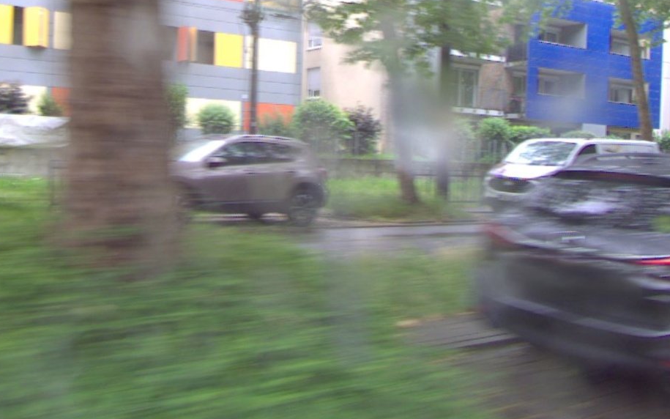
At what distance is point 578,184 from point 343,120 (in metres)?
25.9

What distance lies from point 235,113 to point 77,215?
27.8m

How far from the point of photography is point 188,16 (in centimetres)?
2905

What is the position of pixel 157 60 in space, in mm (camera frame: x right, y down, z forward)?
(-974, -780, 3810)

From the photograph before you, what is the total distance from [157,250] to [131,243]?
16cm

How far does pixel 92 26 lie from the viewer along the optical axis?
143 inches

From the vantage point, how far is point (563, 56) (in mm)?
42760

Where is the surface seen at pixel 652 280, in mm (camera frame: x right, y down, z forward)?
(1613, 340, 4098)

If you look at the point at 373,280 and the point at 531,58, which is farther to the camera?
the point at 531,58

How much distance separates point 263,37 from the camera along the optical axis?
3155 centimetres

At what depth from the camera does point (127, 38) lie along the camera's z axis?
3.68 m

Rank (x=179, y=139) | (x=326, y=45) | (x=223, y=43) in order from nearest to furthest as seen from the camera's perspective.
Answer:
(x=179, y=139), (x=223, y=43), (x=326, y=45)

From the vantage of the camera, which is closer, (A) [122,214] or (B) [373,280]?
(A) [122,214]

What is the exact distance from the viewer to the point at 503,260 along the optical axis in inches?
185

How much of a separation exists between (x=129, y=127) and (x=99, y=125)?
0.16m

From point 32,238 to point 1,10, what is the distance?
79.4 feet

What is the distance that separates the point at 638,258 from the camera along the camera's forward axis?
14.2 ft

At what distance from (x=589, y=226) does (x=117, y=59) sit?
9.40 ft

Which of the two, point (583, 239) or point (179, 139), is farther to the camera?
point (583, 239)

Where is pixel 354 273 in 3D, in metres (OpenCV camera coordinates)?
(0.12, 0.47, 5.68)

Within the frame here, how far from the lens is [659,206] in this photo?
172 inches

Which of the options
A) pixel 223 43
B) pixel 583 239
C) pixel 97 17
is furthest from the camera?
pixel 223 43

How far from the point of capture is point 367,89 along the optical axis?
37478 mm
